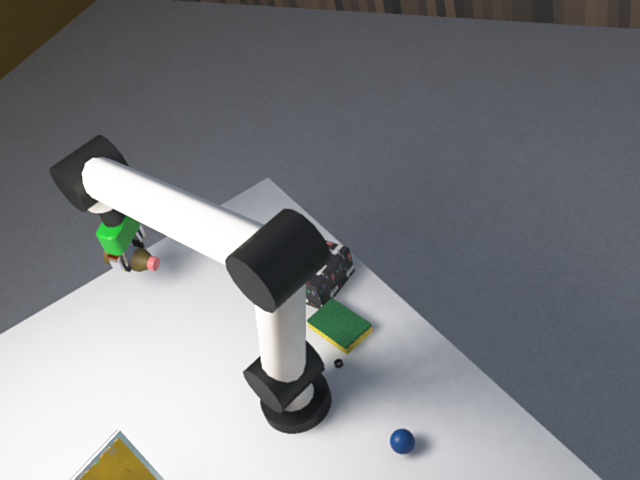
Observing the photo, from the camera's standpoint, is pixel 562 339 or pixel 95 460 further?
pixel 562 339

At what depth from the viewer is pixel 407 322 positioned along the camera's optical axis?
60.57 inches

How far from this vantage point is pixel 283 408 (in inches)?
53.07

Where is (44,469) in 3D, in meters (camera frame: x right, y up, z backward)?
(-0.517, -0.431, -1.479)

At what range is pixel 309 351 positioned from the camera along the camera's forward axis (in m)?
1.360

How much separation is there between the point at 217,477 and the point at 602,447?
1157 millimetres

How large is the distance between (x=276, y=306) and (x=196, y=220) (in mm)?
204

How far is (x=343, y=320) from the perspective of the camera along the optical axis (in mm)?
1546

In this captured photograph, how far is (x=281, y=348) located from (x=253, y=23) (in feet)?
10.631

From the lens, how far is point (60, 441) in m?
1.518

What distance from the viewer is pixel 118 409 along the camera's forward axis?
1543 millimetres

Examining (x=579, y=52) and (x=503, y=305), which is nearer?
(x=503, y=305)

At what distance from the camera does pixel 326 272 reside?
1.581 m

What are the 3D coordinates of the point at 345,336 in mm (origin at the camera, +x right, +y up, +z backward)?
(49, -186, -1516)

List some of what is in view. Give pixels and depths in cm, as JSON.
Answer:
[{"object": "sponge", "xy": [339, 326], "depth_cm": 153.7}]

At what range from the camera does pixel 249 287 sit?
106.1cm

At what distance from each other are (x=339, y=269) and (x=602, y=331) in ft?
3.572

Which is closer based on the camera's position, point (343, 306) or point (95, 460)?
point (95, 460)
